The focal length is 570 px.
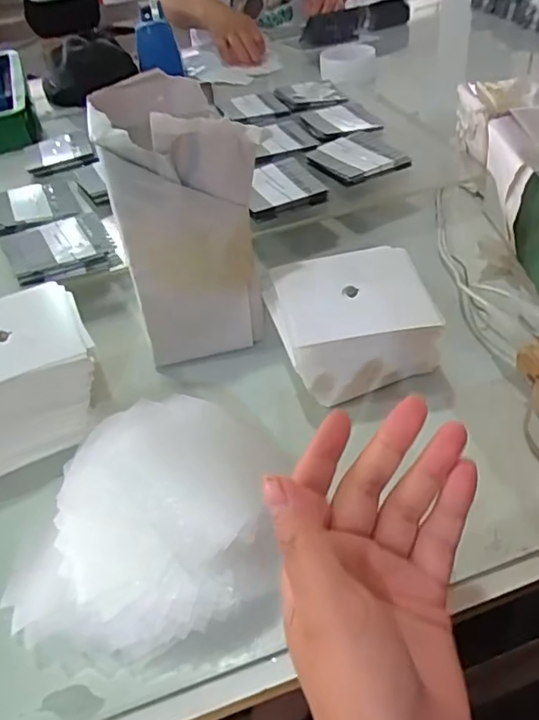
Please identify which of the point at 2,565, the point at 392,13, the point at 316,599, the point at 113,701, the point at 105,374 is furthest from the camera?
the point at 392,13

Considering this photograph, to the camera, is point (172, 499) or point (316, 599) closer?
point (316, 599)

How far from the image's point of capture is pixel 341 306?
1.309ft

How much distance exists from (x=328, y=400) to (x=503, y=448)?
0.12 m

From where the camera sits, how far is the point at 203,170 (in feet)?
1.23

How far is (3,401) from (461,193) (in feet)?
1.66

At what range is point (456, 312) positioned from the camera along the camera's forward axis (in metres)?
0.48

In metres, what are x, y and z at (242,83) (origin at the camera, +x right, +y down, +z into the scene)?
(-0.047, -0.484, 1.002)

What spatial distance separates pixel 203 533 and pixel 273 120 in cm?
56.6

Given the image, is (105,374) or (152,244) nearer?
(152,244)

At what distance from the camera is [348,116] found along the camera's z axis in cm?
68.4

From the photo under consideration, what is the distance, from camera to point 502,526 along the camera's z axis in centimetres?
34.4

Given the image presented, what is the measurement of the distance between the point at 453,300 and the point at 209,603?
0.33 m

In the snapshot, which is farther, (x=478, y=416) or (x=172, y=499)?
(x=478, y=416)

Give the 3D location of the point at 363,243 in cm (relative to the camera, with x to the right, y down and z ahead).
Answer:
(9.7, -11.9, 58.7)

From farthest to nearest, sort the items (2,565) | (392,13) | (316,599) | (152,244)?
(392,13)
(152,244)
(2,565)
(316,599)

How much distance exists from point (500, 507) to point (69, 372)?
0.939 feet

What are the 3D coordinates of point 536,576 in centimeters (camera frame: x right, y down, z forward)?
(15.1, 12.2, 32.3)

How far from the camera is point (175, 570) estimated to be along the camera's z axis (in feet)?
0.99

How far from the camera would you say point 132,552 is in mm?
311

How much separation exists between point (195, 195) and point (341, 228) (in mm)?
245

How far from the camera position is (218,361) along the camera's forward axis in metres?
0.47

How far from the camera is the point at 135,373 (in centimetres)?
47.3
